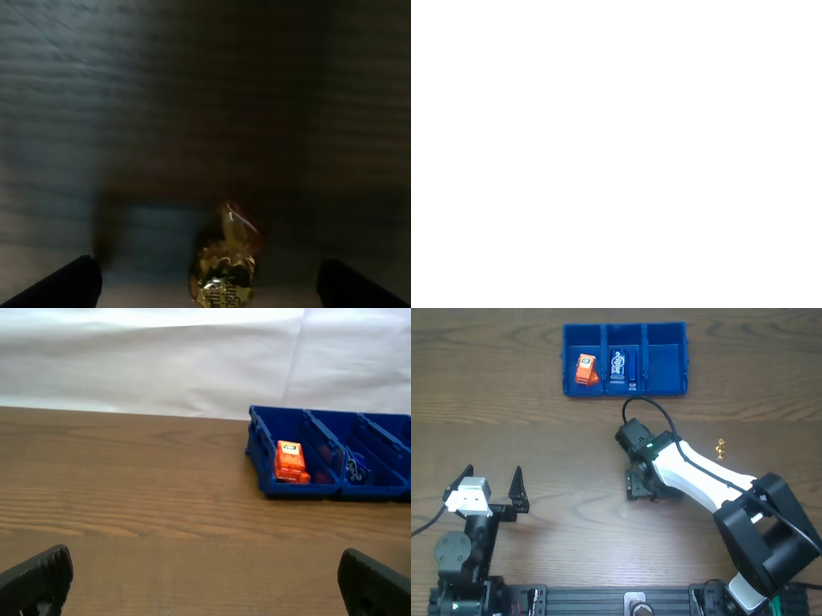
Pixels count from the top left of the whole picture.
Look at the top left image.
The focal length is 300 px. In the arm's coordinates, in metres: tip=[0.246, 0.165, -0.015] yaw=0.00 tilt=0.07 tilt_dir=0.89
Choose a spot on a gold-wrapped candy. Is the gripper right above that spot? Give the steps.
Gold-wrapped candy: at (224, 280)
Where the gripper would land: (214, 259)
Gap right in the image ≈ 0.002 m
Gap up in the image ≈ 0.004 m
Image right, in the arm's axes = (cos(yaw), sin(yaw)) = (cos(0.00), sin(0.00)) = (1.000, 0.000)
Image up, in the arm's axes = (-sin(yaw), cos(yaw)) = (0.000, 1.000)
Move = gap right × image right + gap up × image up = 0.002 × (1.000, 0.000) + 0.004 × (0.000, 1.000) = (0.002, 0.004) m
Target = tip + move = (0.246, 0.165) + (0.002, 0.004) = (0.248, 0.169) m
Length of the move = √(0.002² + 0.004²) = 0.004 m
Lined up (within 0.02 m)? 0.004 < 0.02, so yes
